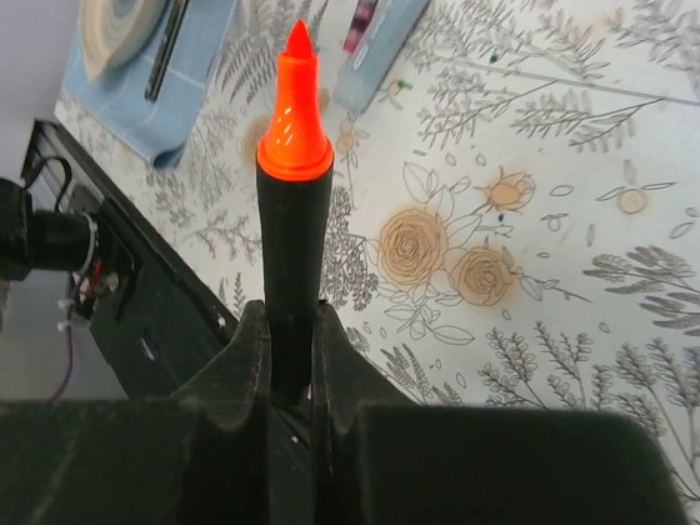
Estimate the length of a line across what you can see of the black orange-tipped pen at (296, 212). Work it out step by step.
Physical size ≈ 1.5 cm
Edge pixels: (258, 210), (327, 214)
Size in pixels = √((327 − 258)² + (214 − 210)²) = 69 px
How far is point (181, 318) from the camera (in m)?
0.40
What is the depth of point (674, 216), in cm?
17.3
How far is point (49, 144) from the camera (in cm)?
68.8
